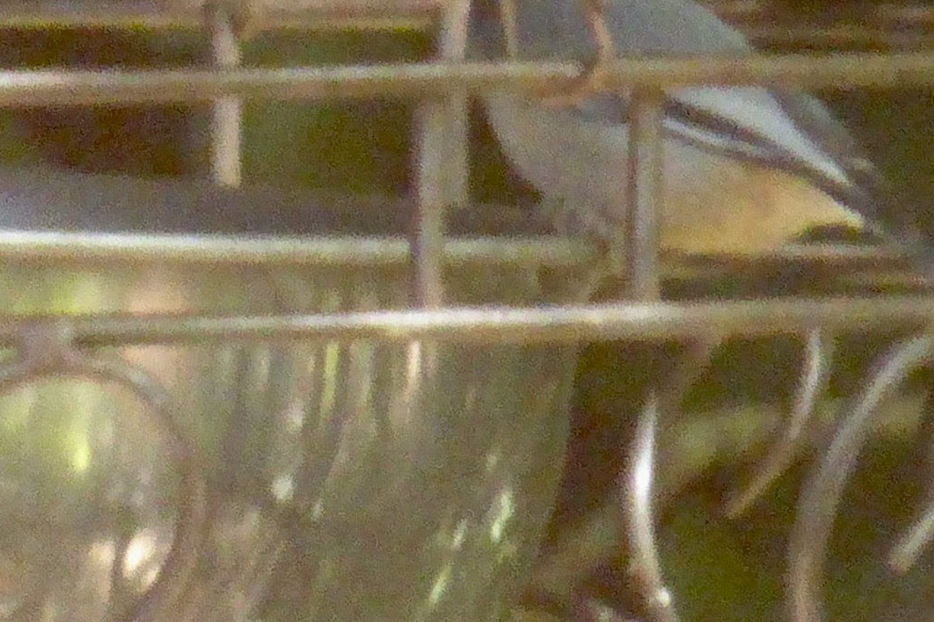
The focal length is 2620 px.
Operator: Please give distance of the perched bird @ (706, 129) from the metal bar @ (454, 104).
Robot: 2in.
